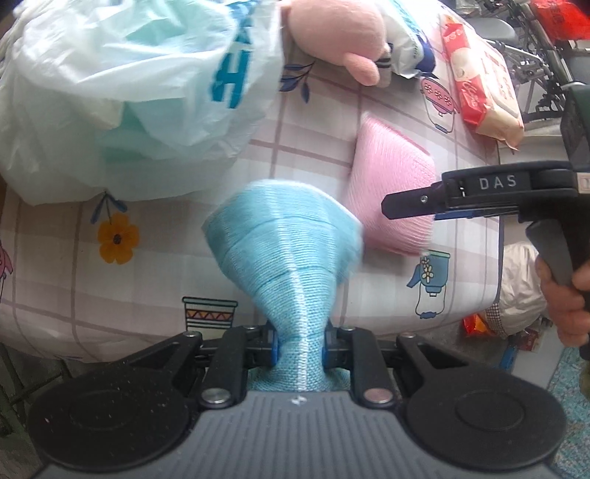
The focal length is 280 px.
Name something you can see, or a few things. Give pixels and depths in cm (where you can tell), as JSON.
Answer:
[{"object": "tablecloth", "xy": [159, 294], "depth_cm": 17.4}, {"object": "red-and-cream pack", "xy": [483, 77], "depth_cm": 23.8}, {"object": "blue mesh sponge", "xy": [284, 235]}]

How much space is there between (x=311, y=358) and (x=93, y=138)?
12.7 cm

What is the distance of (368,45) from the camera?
0.532ft

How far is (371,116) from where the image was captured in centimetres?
23.1

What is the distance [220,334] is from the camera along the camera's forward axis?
18.8cm

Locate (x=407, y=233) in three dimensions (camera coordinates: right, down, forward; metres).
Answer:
(0.089, -0.015, 0.209)

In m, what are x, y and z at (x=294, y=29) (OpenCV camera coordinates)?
(-0.001, -0.179, 0.168)

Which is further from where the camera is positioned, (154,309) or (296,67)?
(296,67)

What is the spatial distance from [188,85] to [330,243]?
0.09m

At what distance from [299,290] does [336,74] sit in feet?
0.70

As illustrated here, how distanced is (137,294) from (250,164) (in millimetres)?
124

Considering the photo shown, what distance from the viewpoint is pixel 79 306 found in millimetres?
155

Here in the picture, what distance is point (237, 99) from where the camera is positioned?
0.329 ft

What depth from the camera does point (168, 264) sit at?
0.576 feet

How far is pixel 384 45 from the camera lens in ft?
0.59

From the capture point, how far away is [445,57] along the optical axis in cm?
27.7

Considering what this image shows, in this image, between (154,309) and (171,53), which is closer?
(171,53)

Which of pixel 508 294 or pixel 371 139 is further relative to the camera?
pixel 508 294
